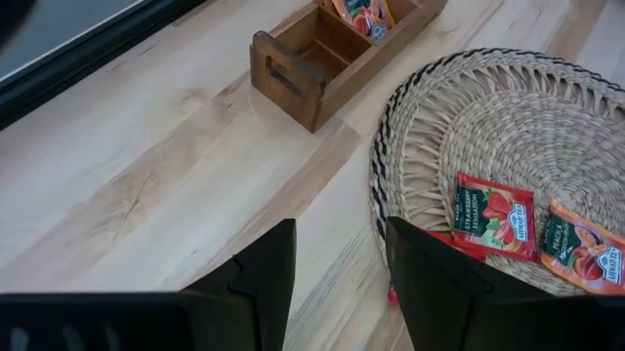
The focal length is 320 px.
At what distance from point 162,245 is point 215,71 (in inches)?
6.40

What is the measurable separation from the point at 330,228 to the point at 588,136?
29.6cm

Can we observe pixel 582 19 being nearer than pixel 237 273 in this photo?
No

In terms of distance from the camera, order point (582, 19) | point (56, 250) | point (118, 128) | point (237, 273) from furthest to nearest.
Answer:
point (582, 19)
point (118, 128)
point (56, 250)
point (237, 273)

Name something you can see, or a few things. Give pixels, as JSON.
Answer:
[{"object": "brown wooden compartment tray", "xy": [312, 59]}]

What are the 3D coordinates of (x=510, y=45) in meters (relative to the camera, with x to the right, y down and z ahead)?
(0.234, -0.160, 0.374)

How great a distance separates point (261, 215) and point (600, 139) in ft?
1.17

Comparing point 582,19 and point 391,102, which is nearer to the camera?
point 391,102

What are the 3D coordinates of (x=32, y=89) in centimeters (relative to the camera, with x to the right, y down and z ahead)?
(-22.1, -7.1, 24.6)

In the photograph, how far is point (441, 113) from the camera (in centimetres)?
31.1

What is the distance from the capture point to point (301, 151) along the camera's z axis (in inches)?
10.77

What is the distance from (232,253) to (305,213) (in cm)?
6.2

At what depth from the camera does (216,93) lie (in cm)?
28.3

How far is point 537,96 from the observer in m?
0.34

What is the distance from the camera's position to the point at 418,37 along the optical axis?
0.35 m

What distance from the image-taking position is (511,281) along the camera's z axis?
6.3cm

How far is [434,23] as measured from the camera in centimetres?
36.5

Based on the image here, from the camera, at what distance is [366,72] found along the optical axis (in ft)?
0.95
